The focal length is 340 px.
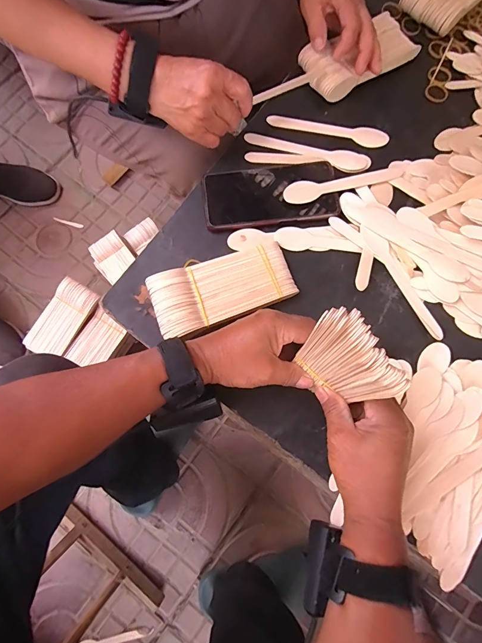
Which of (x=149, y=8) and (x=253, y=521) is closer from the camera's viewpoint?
(x=149, y=8)

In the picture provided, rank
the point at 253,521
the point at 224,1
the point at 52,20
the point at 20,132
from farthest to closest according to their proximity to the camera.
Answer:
1. the point at 20,132
2. the point at 253,521
3. the point at 224,1
4. the point at 52,20

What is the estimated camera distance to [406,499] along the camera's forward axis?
1.131 ft

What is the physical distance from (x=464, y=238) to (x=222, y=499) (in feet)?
2.20

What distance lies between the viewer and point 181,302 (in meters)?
0.37

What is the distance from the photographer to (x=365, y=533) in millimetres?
265

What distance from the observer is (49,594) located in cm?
71.2

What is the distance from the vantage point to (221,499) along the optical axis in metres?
0.75

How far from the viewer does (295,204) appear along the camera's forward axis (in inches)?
16.44

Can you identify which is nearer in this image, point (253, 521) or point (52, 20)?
point (52, 20)

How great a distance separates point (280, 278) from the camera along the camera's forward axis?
390mm

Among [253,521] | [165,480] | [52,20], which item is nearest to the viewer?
[52,20]

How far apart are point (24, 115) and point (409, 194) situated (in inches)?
45.31

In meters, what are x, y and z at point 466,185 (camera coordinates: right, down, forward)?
(0.270, -0.162, 0.416)

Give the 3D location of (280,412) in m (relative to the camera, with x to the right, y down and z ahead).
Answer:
(0.042, 0.099, 0.372)

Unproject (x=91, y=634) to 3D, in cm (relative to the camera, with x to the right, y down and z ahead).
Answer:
(-30.8, 64.6, 69.3)

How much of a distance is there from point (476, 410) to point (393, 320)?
122mm

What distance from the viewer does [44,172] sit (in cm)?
95.1

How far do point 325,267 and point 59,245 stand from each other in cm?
75.3

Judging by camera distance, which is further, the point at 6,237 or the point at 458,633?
the point at 6,237

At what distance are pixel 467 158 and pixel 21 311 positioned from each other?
96.4cm

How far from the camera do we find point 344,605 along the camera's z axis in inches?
9.72

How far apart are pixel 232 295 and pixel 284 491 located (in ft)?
1.82
